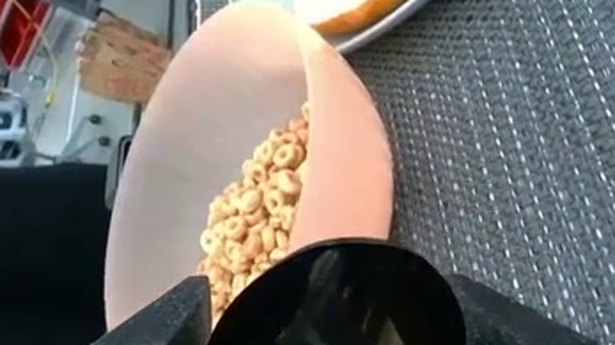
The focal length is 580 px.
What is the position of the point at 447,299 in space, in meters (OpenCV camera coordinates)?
(0.022, 0.020, 0.091)

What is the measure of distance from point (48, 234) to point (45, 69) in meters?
4.115

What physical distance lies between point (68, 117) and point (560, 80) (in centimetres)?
413.5

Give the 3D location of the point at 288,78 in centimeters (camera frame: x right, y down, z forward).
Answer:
(-1.0, -4.4, 27.4)

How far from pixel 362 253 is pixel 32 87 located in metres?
4.500

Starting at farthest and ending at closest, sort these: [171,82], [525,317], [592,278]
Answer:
1. [171,82]
2. [592,278]
3. [525,317]

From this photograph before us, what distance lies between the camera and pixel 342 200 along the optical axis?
192mm

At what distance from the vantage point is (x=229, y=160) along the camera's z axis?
1.040 feet

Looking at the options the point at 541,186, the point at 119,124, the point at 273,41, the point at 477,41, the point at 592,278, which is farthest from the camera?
the point at 119,124

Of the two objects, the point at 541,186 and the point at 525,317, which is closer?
the point at 525,317

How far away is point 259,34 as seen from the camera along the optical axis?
255 millimetres

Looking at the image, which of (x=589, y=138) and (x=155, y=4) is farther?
(x=155, y=4)

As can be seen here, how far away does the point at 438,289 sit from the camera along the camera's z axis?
9.1 centimetres

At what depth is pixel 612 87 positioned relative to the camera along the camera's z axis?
179mm

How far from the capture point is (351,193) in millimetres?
196

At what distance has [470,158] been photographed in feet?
0.697

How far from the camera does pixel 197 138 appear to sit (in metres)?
0.312

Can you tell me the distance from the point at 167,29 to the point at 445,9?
10.502ft

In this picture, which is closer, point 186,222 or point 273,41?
point 273,41

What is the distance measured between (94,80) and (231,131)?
8.923 ft

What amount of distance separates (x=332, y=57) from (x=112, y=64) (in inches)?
106.87

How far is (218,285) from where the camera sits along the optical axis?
259mm

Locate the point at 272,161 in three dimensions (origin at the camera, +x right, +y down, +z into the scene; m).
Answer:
(-0.017, -0.005, 0.273)
